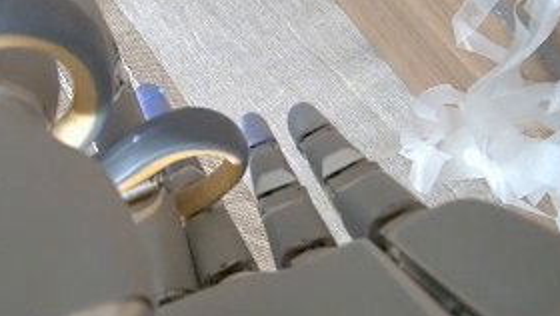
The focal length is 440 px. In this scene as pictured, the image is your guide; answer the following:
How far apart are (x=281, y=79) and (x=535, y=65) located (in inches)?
14.09

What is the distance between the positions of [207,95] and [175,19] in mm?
143

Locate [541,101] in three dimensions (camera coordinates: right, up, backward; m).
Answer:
(0.140, 0.029, -0.292)

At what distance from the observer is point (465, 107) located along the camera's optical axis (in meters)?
0.289

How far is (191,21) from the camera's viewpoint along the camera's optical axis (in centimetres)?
71.0

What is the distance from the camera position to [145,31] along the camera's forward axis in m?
0.722

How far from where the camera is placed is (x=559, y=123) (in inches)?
11.16

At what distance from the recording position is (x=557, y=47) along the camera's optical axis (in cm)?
31.5

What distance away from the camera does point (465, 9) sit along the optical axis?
377mm

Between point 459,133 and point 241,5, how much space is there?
49.8 centimetres

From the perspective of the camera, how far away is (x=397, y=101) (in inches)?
24.22

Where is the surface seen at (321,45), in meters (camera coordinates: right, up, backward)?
(0.049, 0.146, -0.657)

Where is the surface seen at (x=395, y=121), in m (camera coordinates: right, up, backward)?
(0.134, 0.043, -0.609)

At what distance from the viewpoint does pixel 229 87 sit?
670mm

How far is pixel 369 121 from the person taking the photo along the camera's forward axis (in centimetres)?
61.6
